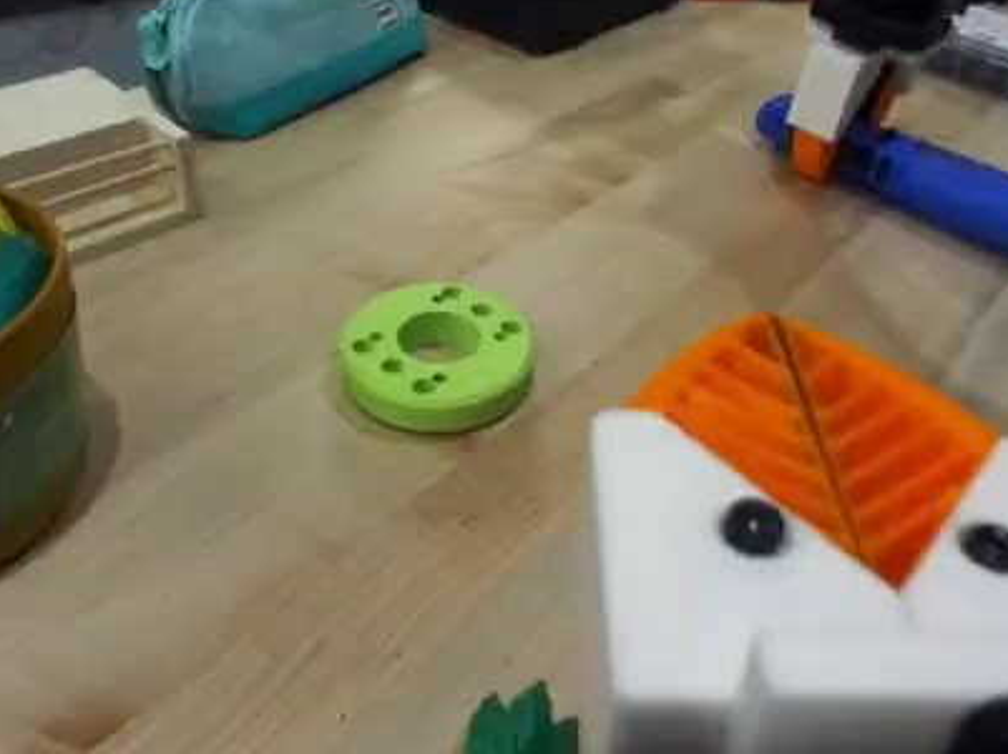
The bright-green disc: how wide?
A: 9cm B: 5cm
-> A: 9cm
Roughly how far is the bright-green disc @ (438, 350) from the screwdriver @ (974, 199) in the actual scene?
A: 33cm B: 53cm
-> A: 33cm
Need the farther of the screwdriver @ (974, 199) and the bright-green disc from the camera.
A: the screwdriver B: the bright-green disc
-> A: the screwdriver
